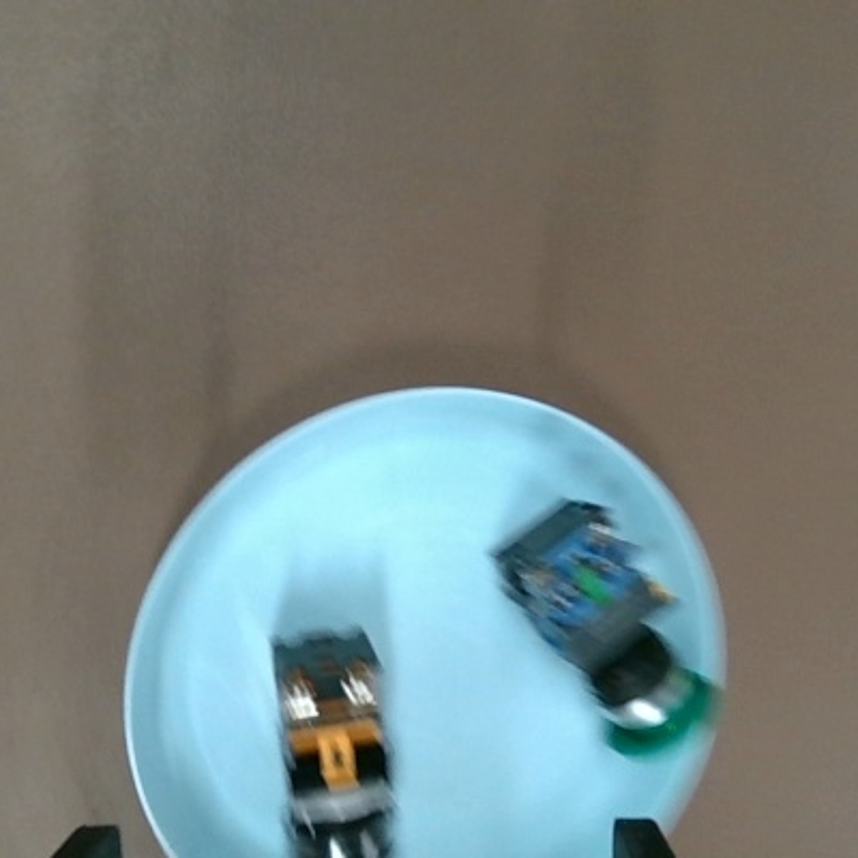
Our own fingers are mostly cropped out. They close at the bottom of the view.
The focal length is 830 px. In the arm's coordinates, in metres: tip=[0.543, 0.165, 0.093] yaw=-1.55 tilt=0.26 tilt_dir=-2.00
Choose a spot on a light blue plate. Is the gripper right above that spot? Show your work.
Light blue plate: pixel (363, 520)
Where the gripper would land: (329, 701)
Offset right in the picture ~ 0.016 m
Offset up in the picture ~ 0.046 m
Picture right, in the arm's axes = (cos(yaw), sin(yaw)) = (cos(-1.55), sin(-1.55)) = (0.021, -1.000)
Picture up, in the arm's axes = (-sin(yaw), cos(yaw)) = (1.000, 0.021)
Move = offset right * picture right + offset up * picture up = 0.016 * (0.021, -1.000) + 0.046 * (1.000, 0.021) = (0.046, -0.015) m
Target = tip + move = (0.543, 0.165) + (0.046, -0.015) = (0.589, 0.150) m
Distance to move = sqrt(0.046**2 + (-0.015)**2) = 0.048 m
Lined up (within 0.02 m)? 0.048 >= 0.02, so no
